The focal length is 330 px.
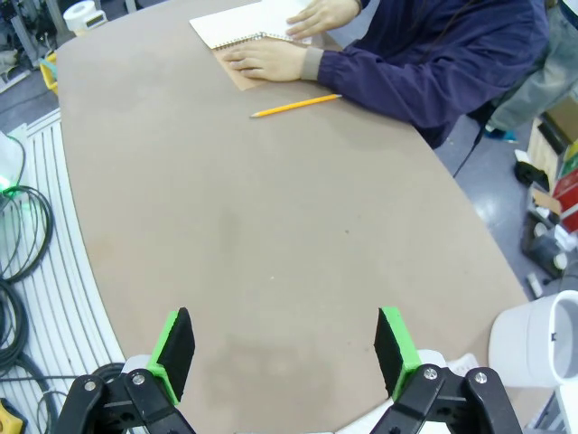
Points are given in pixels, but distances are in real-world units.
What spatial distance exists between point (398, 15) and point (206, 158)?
20.29 inches

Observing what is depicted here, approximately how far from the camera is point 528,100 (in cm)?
139.4

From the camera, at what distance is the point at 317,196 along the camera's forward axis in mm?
494

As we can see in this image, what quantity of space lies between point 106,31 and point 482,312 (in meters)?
0.990

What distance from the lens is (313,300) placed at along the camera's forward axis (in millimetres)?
436

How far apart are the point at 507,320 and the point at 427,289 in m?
0.143

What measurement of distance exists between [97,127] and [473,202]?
1.728 meters

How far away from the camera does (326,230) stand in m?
0.475

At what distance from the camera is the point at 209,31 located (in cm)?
62.3

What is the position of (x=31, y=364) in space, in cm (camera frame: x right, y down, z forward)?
(-51.2, 27.6, 46.3)

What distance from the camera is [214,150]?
1.667ft

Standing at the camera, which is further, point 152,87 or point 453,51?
point 152,87

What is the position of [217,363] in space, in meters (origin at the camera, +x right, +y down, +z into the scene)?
(-0.093, 0.177, 0.392)

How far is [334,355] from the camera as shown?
1.345 ft

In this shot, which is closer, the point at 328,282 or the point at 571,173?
the point at 328,282

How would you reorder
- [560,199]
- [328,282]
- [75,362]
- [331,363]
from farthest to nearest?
[560,199]
[75,362]
[328,282]
[331,363]

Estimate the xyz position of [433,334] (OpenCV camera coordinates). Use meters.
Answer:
(0.211, 0.159, 0.430)

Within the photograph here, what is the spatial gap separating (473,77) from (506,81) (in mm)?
77

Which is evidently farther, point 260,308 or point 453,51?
point 453,51

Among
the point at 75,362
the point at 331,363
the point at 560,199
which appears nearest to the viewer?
the point at 331,363

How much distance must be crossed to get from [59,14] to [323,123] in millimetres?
2217

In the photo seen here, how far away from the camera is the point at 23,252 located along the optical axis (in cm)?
54.4

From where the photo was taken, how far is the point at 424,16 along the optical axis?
21.22 inches
